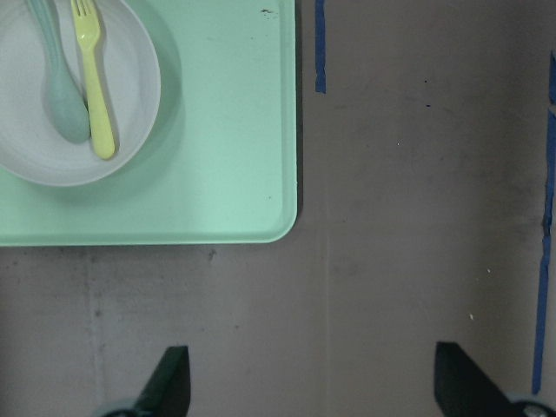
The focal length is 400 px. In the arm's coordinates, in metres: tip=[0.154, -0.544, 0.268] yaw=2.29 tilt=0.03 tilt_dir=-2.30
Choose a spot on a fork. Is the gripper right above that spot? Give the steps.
Fork: at (85, 17)
Going straight down, the gripper lands at: (293, 247)
Gap right in the picture ≈ -0.197 m
Gap up in the picture ≈ 0.231 m
Picture right, in the arm's axes = (cos(yaw), sin(yaw)) = (cos(2.29), sin(2.29)) = (-0.659, 0.752)
Picture up, in the arm's axes = (-sin(yaw), cos(yaw)) = (-0.752, -0.659)
Move = gap right · picture right + gap up · picture up = -0.197 · (-0.659, 0.752) + 0.231 · (-0.752, -0.659) = (-0.044, -0.300) m
New position = tip + move = (0.154, -0.544) + (-0.044, -0.300) = (0.110, -0.844) m
Distance to move = √((-0.044)² + (-0.300)²) = 0.303 m
Lined up (within 0.02 m)? 0.303 ≥ 0.02, so no
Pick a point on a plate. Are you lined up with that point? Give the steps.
Plate: at (36, 154)
Going straight down, the gripper lands at: (293, 247)
Gap right in the picture ≈ -0.262 m
Gap up in the picture ≈ 0.103 m
Picture right, in the arm's axes = (cos(yaw), sin(yaw)) = (cos(2.29), sin(2.29)) = (-0.659, 0.752)
Picture up, in the arm's axes = (-sin(yaw), cos(yaw)) = (-0.752, -0.659)
Move = gap right · picture right + gap up · picture up = -0.262 · (-0.659, 0.752) + 0.103 · (-0.752, -0.659) = (0.095, -0.265) m
New position = tip + move = (0.154, -0.544) + (0.095, -0.265) = (0.249, -0.809) m
Distance to move = √(0.095² + (-0.265)²) = 0.282 m
Lined up (within 0.02 m)? 0.282 ≥ 0.02, so no
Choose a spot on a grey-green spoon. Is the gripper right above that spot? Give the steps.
Grey-green spoon: at (68, 112)
Going straight down, the gripper lands at: (293, 247)
Gap right in the picture ≈ -0.225 m
Gap up in the picture ≈ 0.144 m
Picture right, in the arm's axes = (cos(yaw), sin(yaw)) = (cos(2.29), sin(2.29)) = (-0.659, 0.752)
Picture up, in the arm's axes = (-sin(yaw), cos(yaw)) = (-0.752, -0.659)
Move = gap right · picture right + gap up · picture up = -0.225 · (-0.659, 0.752) + 0.144 · (-0.752, -0.659) = (0.040, -0.264) m
New position = tip + move = (0.154, -0.544) + (0.040, -0.264) = (0.194, -0.808) m
Distance to move = √(0.040² + (-0.264)²) = 0.267 m
Lined up (within 0.02 m)? 0.267 ≥ 0.02, so no
